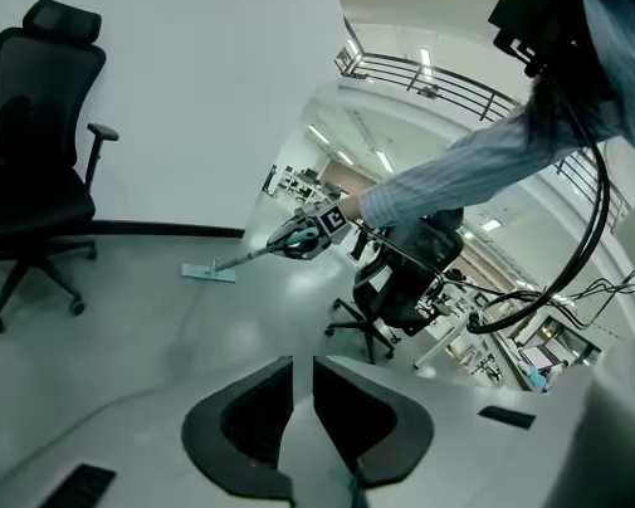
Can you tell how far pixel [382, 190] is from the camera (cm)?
36.0 centimetres
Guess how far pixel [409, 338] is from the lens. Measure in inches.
78.6 inches
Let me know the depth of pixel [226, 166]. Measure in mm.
1227 millimetres
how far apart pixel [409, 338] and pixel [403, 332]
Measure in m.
0.104 metres
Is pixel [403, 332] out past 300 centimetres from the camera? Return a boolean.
false
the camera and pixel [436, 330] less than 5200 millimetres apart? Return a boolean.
true
